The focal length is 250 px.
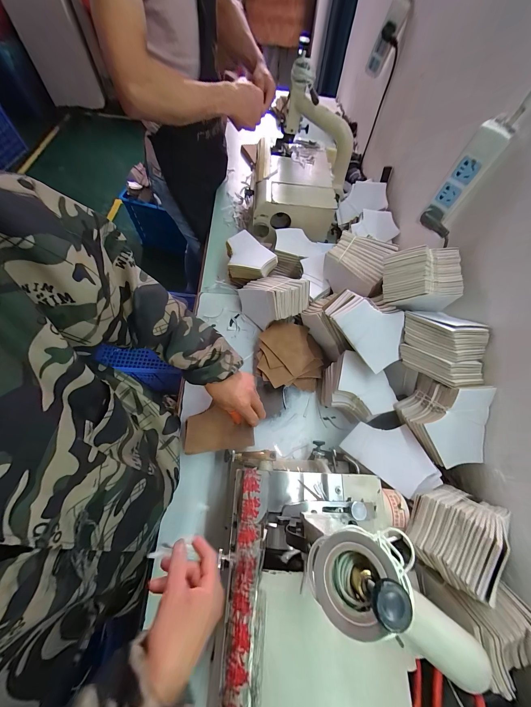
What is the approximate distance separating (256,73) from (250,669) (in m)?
1.205

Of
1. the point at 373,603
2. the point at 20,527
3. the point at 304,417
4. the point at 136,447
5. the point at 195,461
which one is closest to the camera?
the point at 373,603

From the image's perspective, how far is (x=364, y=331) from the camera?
0.460 meters

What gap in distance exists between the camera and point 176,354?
41.0 cm

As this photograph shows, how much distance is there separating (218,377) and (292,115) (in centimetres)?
77.3

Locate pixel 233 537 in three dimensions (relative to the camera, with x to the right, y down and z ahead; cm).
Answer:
(-4.6, 26.7, 36.3)

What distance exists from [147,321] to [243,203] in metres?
0.668

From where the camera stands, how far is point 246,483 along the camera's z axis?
36.9 cm

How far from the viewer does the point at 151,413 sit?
0.413 m

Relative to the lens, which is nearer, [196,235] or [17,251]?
[17,251]

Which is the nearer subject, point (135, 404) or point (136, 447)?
point (136, 447)

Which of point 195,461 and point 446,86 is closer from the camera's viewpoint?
point 195,461

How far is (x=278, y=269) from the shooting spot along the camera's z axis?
2.301 ft

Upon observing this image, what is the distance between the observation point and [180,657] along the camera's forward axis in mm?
232

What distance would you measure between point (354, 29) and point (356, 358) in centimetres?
180.1

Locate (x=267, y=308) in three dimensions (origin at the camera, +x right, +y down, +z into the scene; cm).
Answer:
(0.4, -10.5, 58.7)

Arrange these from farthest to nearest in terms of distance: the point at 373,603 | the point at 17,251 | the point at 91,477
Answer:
1. the point at 91,477
2. the point at 17,251
3. the point at 373,603

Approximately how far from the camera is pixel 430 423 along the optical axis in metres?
0.407

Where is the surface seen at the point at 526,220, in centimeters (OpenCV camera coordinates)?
(42.7, -21.9, 40.9)

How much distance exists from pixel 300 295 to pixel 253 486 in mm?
393

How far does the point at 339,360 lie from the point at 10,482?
1.616ft

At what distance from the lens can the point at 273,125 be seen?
3.383ft

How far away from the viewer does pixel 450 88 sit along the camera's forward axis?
72.2 centimetres
